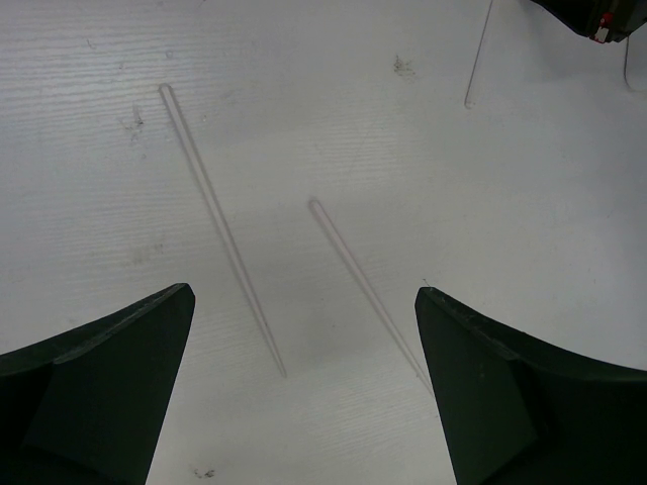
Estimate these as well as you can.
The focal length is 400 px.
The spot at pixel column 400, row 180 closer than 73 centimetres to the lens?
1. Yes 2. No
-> 1
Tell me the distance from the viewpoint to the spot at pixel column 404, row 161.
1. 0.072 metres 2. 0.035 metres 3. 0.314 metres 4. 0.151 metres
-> 3
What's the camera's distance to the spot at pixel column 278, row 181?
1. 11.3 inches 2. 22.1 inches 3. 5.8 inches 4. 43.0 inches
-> 1
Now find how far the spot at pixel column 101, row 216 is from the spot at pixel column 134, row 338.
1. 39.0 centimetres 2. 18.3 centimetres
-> 2
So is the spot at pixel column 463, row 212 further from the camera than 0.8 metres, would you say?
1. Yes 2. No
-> 2
